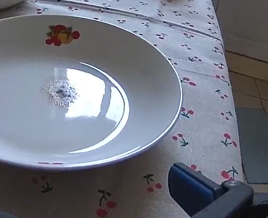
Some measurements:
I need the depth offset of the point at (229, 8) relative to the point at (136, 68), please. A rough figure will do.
1004 mm.
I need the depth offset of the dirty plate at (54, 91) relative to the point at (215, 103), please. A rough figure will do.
-37 mm.
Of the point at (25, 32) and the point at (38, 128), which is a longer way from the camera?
I think the point at (25, 32).
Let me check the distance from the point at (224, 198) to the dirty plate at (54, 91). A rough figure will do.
It comes to 169 mm.
